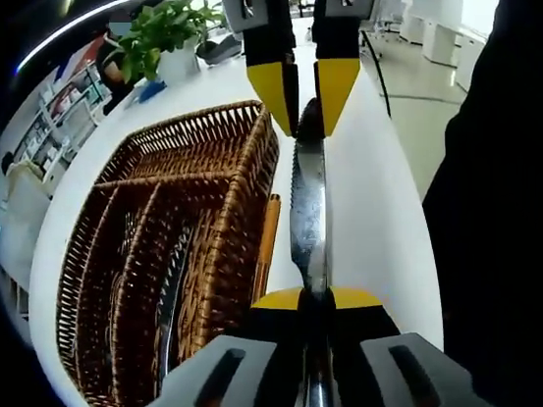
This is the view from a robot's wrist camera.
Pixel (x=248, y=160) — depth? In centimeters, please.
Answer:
approx. 14.8 cm
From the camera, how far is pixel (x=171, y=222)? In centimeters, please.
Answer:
approx. 17.4 cm
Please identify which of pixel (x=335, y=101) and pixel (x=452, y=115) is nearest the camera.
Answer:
pixel (x=335, y=101)
